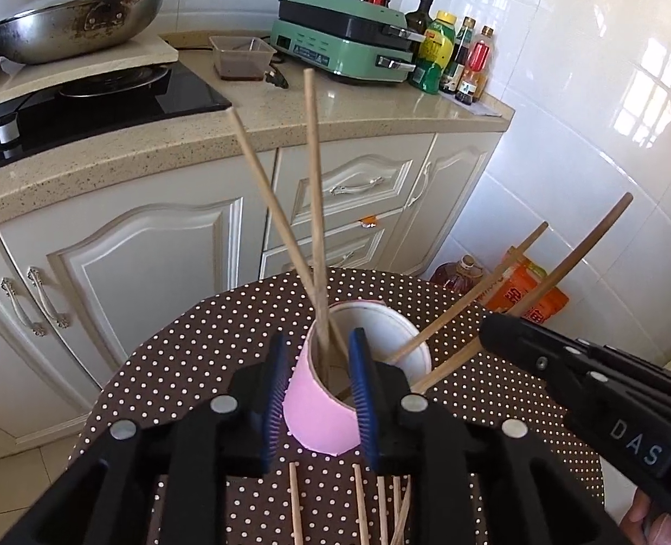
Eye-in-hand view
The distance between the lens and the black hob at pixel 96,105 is 0.35 m.
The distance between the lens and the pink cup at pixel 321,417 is 0.19 m.
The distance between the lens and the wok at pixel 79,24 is 0.24 m.
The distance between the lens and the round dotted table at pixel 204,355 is 0.28 m.
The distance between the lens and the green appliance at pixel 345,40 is 0.55 m.
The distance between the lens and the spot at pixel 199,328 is 0.29 m.
